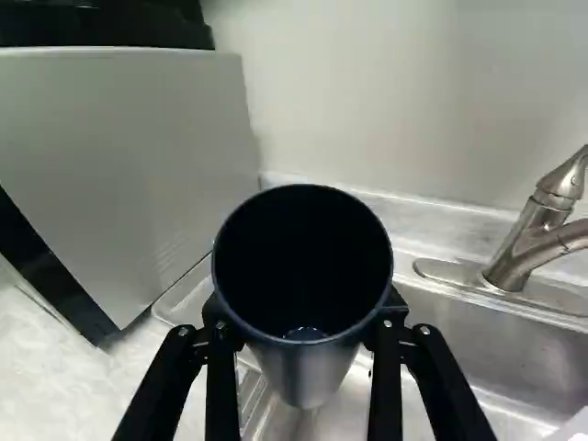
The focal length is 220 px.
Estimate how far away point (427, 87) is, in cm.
32.5
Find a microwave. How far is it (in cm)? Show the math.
Location: (139, 174)
Edges: (129, 48), (129, 323)
Apparent size = 323 − 48 = 275 px
Physical size ≈ 30.0 cm
Distance from the camera = focal length × physical size / apparent size = 220 × 30.0 / 275 = 24.0 cm
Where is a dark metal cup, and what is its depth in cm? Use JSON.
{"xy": [302, 270], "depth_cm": 16.7}
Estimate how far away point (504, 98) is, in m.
0.30
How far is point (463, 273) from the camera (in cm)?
35.2
